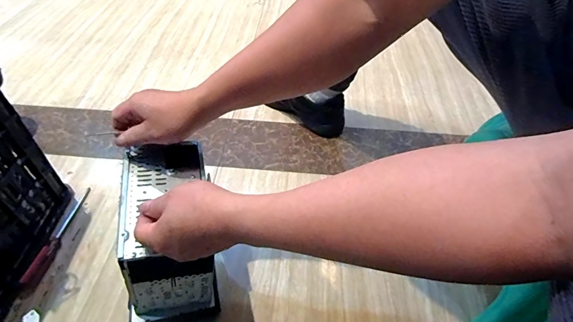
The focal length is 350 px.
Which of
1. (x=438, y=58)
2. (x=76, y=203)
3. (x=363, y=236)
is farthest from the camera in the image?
(x=438, y=58)

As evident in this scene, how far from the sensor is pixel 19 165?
0.545 meters

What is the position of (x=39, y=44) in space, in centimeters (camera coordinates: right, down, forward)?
(-75.4, -35.4, 105.5)

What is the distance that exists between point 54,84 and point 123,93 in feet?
0.642

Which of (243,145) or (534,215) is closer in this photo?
(534,215)

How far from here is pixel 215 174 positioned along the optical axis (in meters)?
0.720

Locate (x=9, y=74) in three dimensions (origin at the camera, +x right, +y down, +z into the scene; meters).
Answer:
(-0.752, -0.234, 0.937)

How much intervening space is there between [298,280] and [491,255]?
0.411 metres

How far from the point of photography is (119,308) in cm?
53.8

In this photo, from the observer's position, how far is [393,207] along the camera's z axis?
22.8cm

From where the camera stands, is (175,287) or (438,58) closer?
(175,287)

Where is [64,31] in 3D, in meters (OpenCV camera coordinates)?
(-0.714, -0.417, 1.111)

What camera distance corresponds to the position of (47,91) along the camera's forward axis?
2.925 feet

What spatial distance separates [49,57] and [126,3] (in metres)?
0.380

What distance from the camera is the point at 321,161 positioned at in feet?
2.429

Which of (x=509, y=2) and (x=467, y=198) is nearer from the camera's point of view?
(x=467, y=198)

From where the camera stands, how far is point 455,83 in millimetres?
941

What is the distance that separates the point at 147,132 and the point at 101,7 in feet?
3.544

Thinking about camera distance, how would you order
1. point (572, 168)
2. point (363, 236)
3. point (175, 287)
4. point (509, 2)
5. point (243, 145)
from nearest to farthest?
1. point (572, 168)
2. point (363, 236)
3. point (509, 2)
4. point (175, 287)
5. point (243, 145)

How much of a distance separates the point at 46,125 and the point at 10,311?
0.448m

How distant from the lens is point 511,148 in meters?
0.210

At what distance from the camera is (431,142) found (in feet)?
2.576

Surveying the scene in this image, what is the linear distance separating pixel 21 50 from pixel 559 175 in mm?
1297
